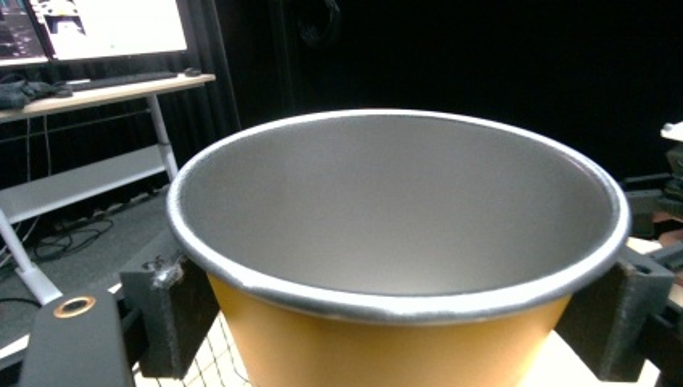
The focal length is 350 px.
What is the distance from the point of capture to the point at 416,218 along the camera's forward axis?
0.094 meters

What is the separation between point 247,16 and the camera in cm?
142.6

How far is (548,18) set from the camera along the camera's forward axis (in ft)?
3.376

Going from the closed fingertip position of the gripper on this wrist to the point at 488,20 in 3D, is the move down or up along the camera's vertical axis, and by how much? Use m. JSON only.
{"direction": "up", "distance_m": 0.570}

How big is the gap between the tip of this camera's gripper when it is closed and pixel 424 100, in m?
1.337

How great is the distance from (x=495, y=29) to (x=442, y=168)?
1.256m

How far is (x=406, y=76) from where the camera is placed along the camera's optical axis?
4.504 feet

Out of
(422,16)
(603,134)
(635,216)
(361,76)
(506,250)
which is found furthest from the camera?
(361,76)

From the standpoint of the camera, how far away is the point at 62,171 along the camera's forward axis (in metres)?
1.735

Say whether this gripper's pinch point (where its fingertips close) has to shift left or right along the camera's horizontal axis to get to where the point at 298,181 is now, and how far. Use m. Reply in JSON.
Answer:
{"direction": "left", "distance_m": 0.020}

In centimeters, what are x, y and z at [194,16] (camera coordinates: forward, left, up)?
(197.1, 83.7, 100.3)

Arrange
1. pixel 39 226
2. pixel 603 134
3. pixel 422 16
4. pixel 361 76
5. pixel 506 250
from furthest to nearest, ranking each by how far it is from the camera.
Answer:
1. pixel 39 226
2. pixel 361 76
3. pixel 422 16
4. pixel 603 134
5. pixel 506 250

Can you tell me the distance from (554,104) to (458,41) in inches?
15.01

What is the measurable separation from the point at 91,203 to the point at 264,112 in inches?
51.31

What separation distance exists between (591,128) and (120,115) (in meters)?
2.124

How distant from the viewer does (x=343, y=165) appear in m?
0.091

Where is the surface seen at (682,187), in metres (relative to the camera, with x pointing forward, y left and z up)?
(0.316, -0.309, 0.005)

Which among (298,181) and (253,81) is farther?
(253,81)

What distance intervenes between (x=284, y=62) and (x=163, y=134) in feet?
2.651

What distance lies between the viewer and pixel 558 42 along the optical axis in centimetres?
103.3

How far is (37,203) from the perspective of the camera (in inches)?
61.03

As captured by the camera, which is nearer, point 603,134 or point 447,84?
point 603,134

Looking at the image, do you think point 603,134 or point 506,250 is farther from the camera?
point 603,134

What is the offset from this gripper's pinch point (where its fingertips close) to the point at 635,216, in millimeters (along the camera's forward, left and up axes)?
(227, -279, -15)

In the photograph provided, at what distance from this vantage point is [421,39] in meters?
1.285

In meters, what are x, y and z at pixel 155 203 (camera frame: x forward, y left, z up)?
(2.166, 1.158, -0.064)

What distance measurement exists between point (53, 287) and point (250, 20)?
1.367 meters
